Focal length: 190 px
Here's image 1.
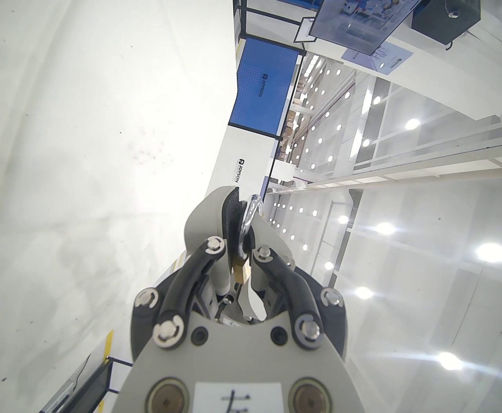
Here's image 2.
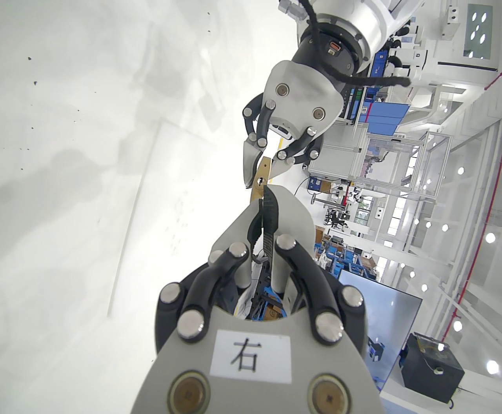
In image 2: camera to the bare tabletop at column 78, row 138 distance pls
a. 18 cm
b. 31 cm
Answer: a
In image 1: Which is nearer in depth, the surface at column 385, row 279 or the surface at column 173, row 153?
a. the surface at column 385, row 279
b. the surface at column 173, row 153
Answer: b
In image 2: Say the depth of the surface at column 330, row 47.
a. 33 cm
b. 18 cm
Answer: b
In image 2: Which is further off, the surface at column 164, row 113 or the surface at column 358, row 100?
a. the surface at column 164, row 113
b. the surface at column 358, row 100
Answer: b
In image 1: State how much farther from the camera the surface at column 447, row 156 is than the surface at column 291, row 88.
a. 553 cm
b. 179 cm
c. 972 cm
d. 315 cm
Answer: b
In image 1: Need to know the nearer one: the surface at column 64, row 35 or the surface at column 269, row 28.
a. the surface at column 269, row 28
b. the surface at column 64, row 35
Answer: b
